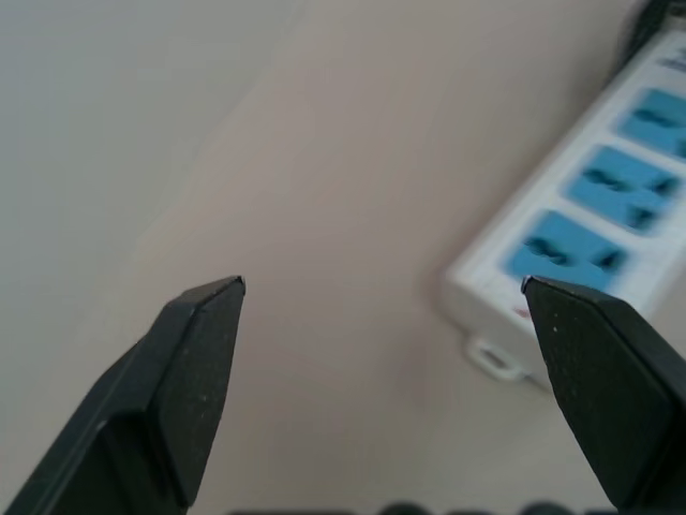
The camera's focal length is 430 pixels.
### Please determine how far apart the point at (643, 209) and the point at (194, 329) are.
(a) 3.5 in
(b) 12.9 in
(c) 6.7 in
(c)

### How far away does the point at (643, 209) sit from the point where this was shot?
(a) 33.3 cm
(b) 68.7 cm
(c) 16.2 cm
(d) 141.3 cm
(c)

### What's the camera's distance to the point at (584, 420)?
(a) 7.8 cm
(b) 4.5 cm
(a)

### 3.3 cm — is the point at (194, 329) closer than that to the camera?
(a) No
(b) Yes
(a)

